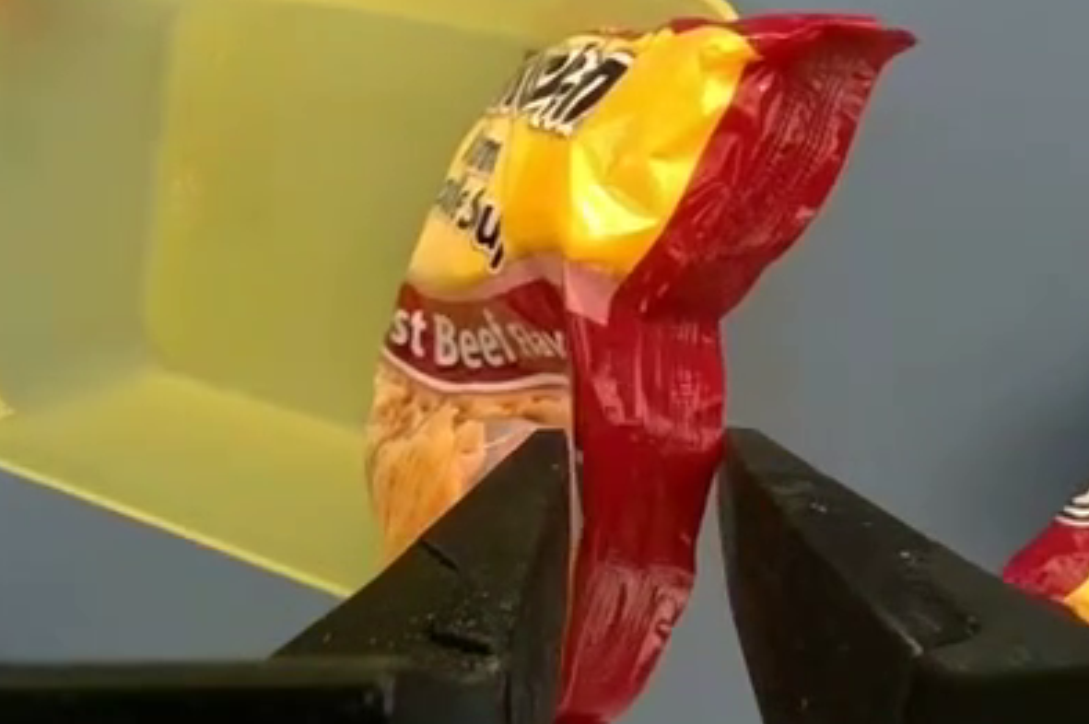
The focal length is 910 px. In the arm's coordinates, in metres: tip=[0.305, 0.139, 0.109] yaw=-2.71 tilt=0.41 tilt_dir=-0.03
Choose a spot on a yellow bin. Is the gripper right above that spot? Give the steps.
Yellow bin: pixel (142, 192)
Spot straight below the gripper: (668, 481)
Offset right in the image ≈ -0.186 m
Offset up in the image ≈ 0.028 m
Image right, in the arm's axes = (cos(yaw), sin(yaw)) = (cos(-2.71), sin(-2.71)) = (-0.908, -0.418)
Image up, in the arm's axes = (-sin(yaw), cos(yaw)) = (0.418, -0.908)
Move = offset right × image right + offset up × image up = -0.186 × (-0.908, -0.418) + 0.028 × (0.418, -0.908) = (0.181, 0.052) m
New position = tip + move = (0.305, 0.139) + (0.181, 0.052) = (0.486, 0.191) m
Length of the move = √(0.181² + 0.052²) = 0.188 m
Lined up (within 0.02 m)? 0.188 ≥ 0.02, so no
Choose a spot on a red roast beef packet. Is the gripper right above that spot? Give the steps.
Red roast beef packet: pixel (584, 305)
Spot straight below the gripper: (668, 481)
Offset right in the image ≈ -0.009 m
Offset up in the image ≈ 0.022 m
Image right, in the arm's axes = (cos(yaw), sin(yaw)) = (cos(-2.71), sin(-2.71)) = (-0.908, -0.418)
Image up, in the arm's axes = (-sin(yaw), cos(yaw)) = (0.418, -0.908)
Move = offset right × image right + offset up × image up = -0.009 × (-0.908, -0.418) + 0.022 × (0.418, -0.908) = (0.017, -0.016) m
New position = tip + move = (0.305, 0.139) + (0.017, -0.016) = (0.322, 0.123) m
Length of the move = √(0.017² + (-0.016)²) = 0.023 m
Lined up (within 0.02 m)? 0.023 ≥ 0.02, so no
